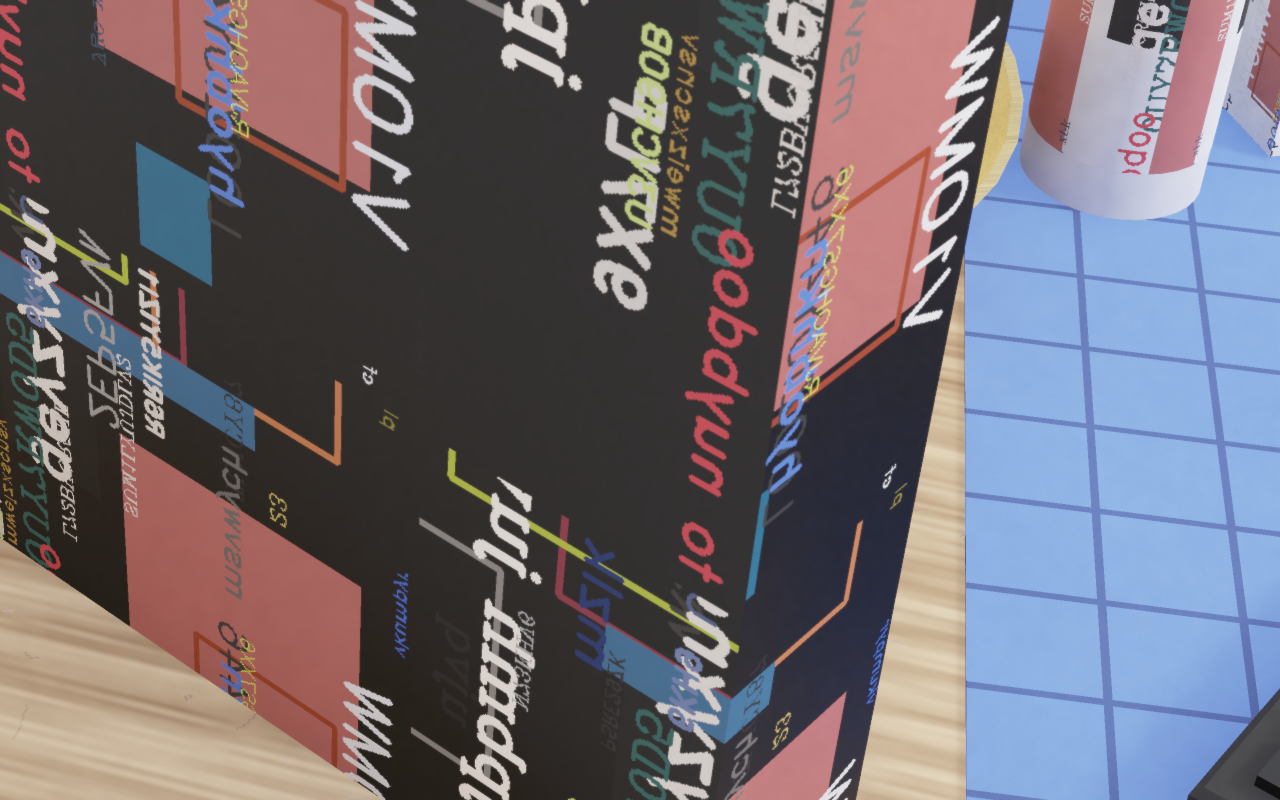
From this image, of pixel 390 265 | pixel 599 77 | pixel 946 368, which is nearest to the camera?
pixel 599 77

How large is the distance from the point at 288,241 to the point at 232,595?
0.097 metres

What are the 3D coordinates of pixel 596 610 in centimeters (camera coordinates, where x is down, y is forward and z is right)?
(3.7, 44.7, -0.8)

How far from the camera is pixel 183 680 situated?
21.36 inches

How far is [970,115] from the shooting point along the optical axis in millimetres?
406

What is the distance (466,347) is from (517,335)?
0.014 metres

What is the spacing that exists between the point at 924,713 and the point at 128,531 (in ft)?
0.568

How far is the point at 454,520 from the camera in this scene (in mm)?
461

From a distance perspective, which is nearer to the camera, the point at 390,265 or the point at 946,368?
the point at 390,265

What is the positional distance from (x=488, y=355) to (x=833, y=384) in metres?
0.061

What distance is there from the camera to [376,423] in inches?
18.21

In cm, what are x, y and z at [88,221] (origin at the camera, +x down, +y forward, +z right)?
(-3.4, 49.2, -10.5)

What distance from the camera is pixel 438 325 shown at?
0.439 meters

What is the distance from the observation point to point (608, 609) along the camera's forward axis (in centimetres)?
44.5

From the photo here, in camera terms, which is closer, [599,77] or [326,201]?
[599,77]

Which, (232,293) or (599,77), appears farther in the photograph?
(232,293)

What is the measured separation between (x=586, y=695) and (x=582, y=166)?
108mm

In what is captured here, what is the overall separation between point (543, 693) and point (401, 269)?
3.33 inches

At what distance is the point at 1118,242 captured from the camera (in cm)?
70.0

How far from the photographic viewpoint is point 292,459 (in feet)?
1.590

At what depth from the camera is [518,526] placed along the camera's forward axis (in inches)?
17.72

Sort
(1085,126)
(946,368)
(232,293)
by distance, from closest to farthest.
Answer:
(232,293) < (946,368) < (1085,126)

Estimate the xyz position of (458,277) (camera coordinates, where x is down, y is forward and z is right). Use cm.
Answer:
(-2.0, 42.9, -3.0)
